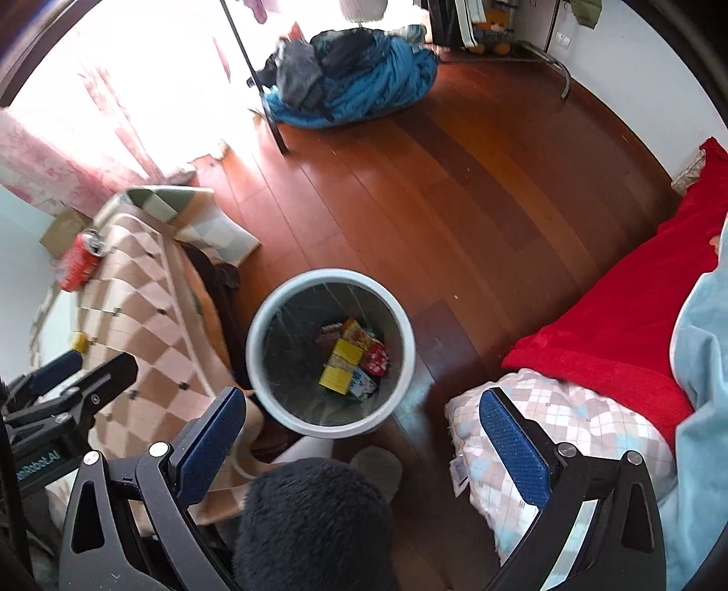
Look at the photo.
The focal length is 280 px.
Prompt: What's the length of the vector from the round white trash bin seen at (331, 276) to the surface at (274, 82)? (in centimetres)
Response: My estimate is 87.1 cm.

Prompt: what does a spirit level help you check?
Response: it shows whether a surface is perfectly horizontal or vertical.

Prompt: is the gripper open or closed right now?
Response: it's open, with its two blue pads spread wide apart.

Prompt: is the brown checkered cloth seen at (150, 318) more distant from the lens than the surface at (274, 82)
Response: No

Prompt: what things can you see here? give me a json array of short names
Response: ["round bin", "colorful packets", "red can", "checkered tablecloth", "red blanket", "light blue fabric", "plaid bedding", "pile of clothes", "curtain", "wooden floor"]

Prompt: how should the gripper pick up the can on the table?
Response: grip it gently around its sides so the thin metal doesn't get crushed.

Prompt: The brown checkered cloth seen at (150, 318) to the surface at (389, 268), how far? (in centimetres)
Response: ~54.8 cm

